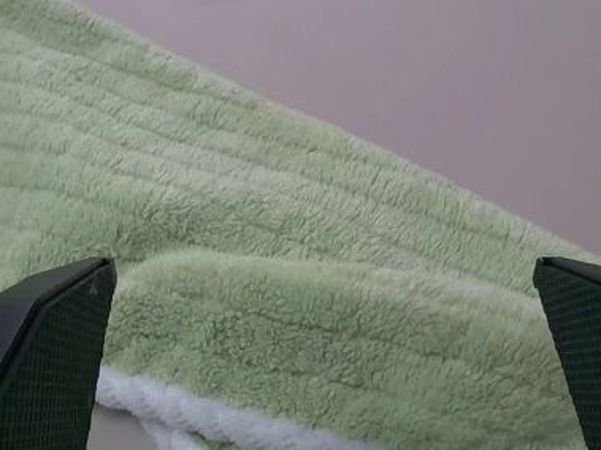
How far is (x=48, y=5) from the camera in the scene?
22.5 centimetres

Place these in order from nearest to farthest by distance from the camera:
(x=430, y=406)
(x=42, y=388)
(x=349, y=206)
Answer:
(x=42, y=388) < (x=430, y=406) < (x=349, y=206)

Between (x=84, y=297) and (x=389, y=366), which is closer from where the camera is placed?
(x=84, y=297)

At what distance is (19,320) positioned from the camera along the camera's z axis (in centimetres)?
6.9

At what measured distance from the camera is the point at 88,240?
0.560 ft

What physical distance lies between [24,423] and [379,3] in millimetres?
218

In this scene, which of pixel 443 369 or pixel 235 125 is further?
pixel 235 125

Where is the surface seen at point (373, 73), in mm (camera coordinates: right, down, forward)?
(25, -53, 222)

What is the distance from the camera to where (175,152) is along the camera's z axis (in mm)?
191

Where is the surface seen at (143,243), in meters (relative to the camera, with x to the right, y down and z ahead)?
(-0.044, 0.005, 0.172)

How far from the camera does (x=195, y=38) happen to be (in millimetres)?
235

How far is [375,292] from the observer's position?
0.144 metres

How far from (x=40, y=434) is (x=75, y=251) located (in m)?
0.108

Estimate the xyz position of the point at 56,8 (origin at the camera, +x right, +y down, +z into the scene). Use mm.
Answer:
(-90, -80, 224)

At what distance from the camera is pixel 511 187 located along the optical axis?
19.3 cm

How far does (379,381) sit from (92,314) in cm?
7.5

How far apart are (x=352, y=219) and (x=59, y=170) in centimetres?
8.8

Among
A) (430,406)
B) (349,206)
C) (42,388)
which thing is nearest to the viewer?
(42,388)

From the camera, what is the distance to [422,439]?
5.34 inches

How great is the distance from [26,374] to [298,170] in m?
0.133

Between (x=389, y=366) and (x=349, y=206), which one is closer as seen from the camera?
(x=389, y=366)

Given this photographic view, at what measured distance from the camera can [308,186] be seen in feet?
0.610
